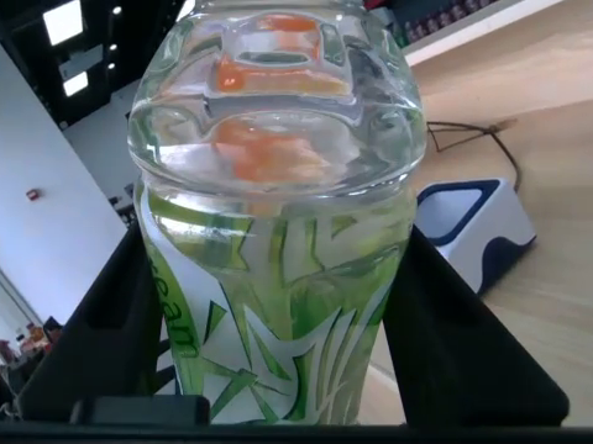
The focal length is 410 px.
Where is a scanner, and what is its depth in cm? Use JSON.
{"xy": [476, 216], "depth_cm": 33.7}
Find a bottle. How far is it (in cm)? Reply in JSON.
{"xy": [277, 247], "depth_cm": 7.8}
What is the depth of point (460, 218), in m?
0.348
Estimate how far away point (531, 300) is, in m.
0.311
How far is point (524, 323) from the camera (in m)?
0.297
